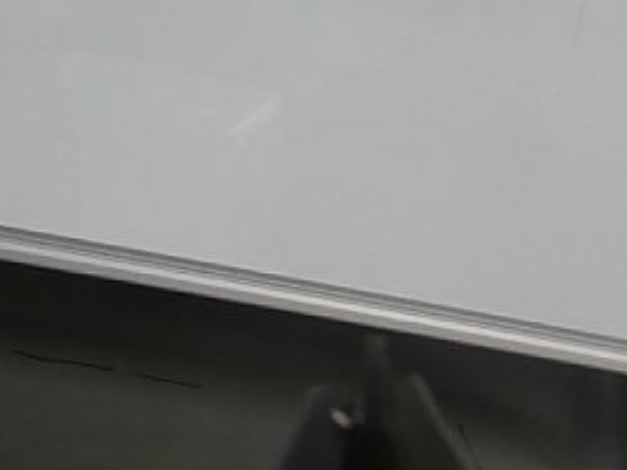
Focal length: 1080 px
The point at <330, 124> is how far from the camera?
451 millimetres
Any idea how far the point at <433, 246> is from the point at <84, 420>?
748 millimetres
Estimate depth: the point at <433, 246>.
479 millimetres
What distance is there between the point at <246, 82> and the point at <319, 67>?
31 millimetres
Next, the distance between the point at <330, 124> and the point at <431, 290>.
95 millimetres
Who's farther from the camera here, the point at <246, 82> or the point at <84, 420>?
The point at <84, 420>
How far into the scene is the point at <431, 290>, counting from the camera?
493 millimetres
